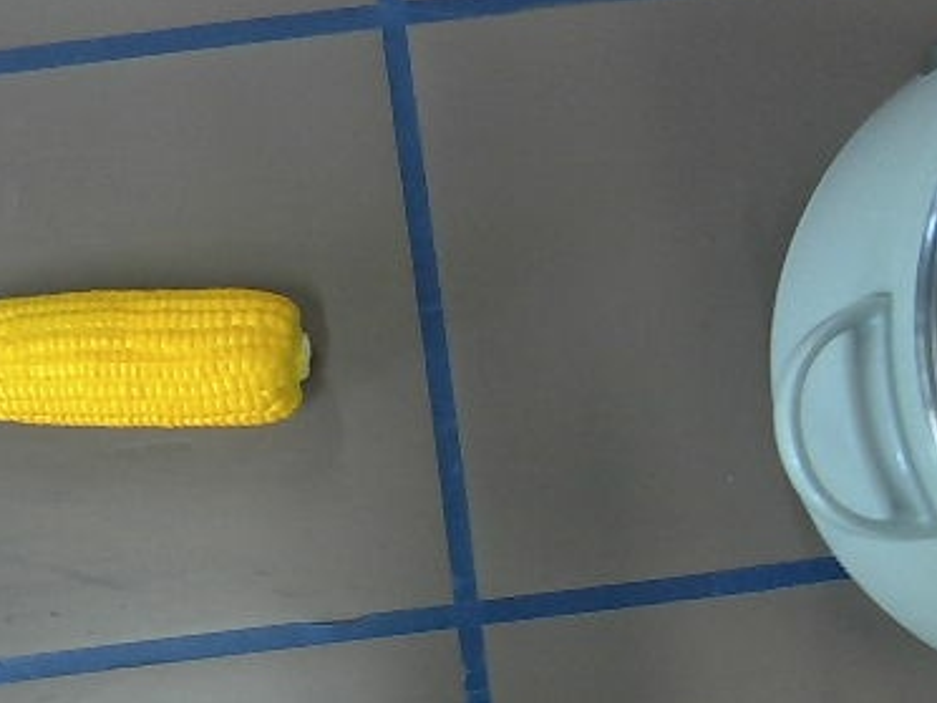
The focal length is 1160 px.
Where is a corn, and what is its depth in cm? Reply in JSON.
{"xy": [210, 356], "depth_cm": 41.1}
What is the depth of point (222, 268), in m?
0.456
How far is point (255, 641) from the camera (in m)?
0.457
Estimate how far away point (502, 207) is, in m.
0.456
